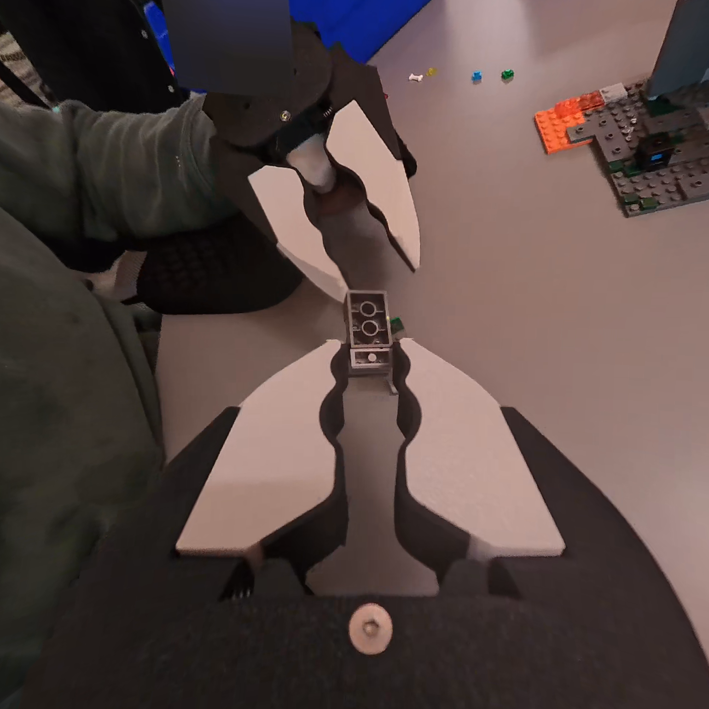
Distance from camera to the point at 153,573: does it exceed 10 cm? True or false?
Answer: False.
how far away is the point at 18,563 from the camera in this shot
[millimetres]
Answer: 212 mm.
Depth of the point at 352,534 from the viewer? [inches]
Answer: 8.6 in.
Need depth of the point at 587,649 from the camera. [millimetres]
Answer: 45 mm.
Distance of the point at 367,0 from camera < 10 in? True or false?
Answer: False.
